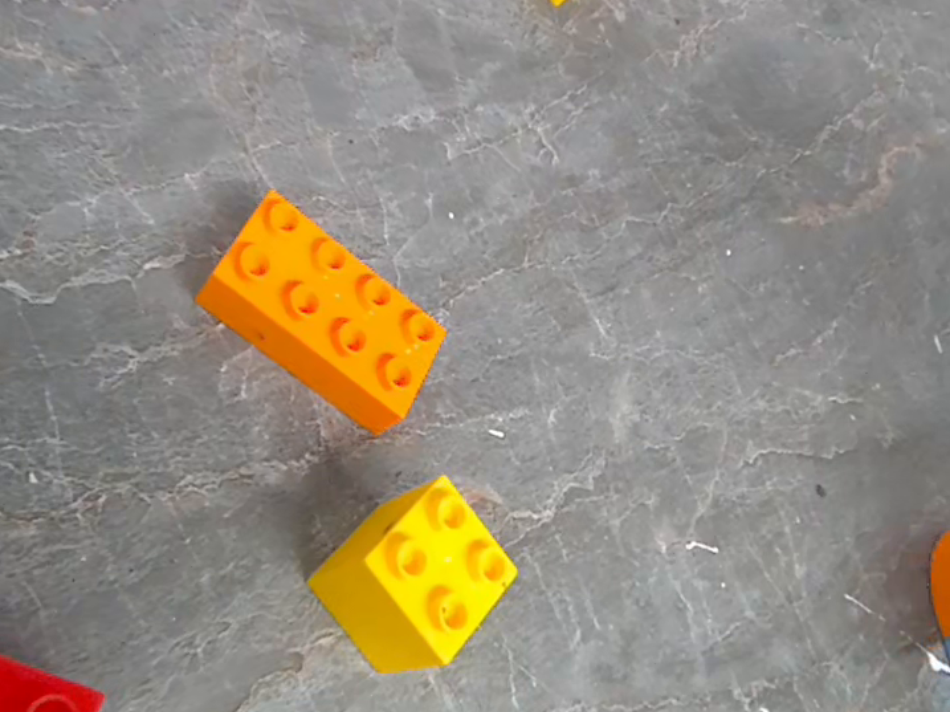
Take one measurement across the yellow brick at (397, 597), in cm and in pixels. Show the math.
Real span ≈ 4.4 cm
Edges: (350, 636), (484, 529)
Span in pixels = √((484 - 350)² + (636 - 529)²) = 171 px
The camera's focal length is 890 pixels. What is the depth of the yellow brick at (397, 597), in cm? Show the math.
Depth = focal length · real span / span in pixels = 890 · 4.4 / 171 = 22.9 cm
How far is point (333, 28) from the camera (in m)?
0.297
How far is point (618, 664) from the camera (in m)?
0.285
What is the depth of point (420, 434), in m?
0.271
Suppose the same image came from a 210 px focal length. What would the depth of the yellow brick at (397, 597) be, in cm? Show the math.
Depth = focal length · real span / span in pixels = 210 · 4.4 / 171 = 5.4 cm
